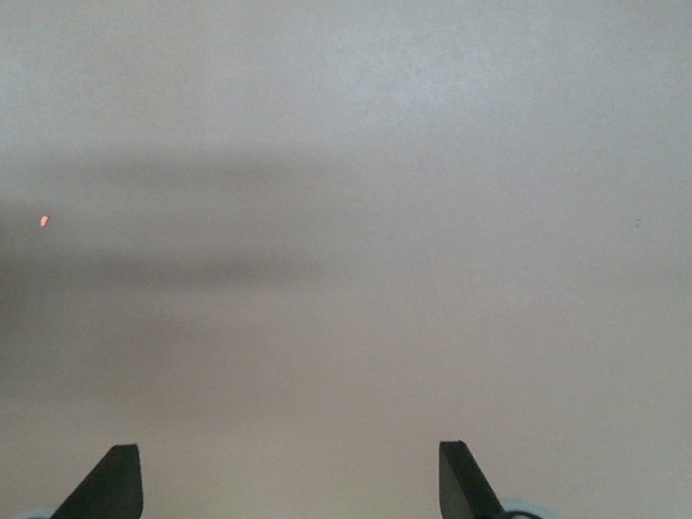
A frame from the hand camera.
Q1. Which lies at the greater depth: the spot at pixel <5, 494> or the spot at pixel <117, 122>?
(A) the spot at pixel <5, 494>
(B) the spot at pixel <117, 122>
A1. A

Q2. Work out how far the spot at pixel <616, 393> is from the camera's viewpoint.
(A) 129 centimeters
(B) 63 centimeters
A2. B

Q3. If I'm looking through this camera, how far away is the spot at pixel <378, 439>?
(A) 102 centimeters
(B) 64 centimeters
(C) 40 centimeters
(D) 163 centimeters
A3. B

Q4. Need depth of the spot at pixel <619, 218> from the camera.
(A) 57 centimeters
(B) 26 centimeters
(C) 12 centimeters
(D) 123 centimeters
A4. A

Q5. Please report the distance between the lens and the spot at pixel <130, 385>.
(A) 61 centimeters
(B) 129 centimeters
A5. A

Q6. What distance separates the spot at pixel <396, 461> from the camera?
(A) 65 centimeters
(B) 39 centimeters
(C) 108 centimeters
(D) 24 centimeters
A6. A

